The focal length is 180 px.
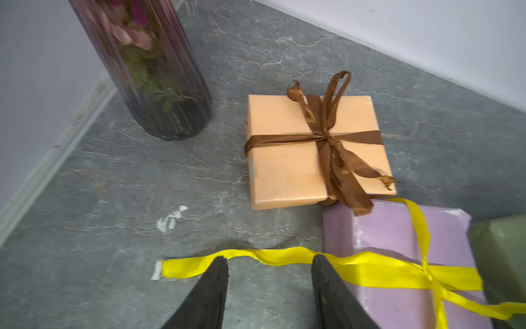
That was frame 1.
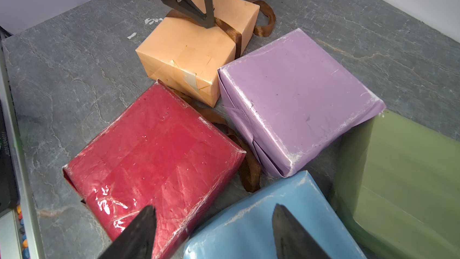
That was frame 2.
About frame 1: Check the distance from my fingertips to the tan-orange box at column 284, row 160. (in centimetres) 12.9 cm
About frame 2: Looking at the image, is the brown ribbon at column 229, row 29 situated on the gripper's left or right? right
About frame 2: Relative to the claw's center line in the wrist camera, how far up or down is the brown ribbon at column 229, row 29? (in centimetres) up: 6.9 cm
